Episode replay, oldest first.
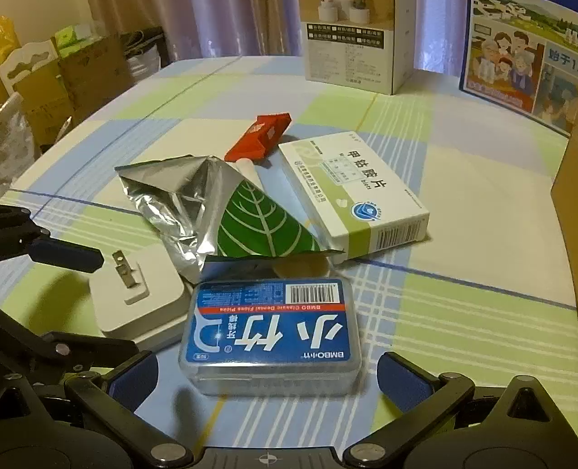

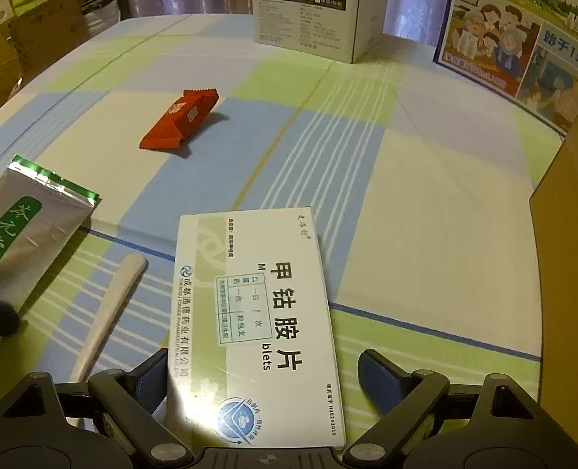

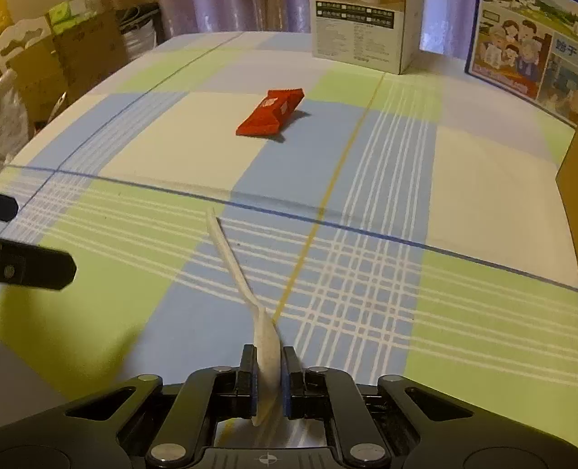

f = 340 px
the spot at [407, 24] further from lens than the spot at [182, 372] yes
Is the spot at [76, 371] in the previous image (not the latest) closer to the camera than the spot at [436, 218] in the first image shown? yes
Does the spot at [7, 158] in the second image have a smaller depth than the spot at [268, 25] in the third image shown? yes
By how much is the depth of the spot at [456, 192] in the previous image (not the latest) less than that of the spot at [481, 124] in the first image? 127 millimeters
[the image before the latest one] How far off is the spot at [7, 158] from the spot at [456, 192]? 419 millimeters
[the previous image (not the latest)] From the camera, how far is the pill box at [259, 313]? 132 millimeters
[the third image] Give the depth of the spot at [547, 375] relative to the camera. 145 millimeters
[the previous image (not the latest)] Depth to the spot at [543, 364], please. 148 millimeters
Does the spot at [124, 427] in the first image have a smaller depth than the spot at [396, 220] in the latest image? yes
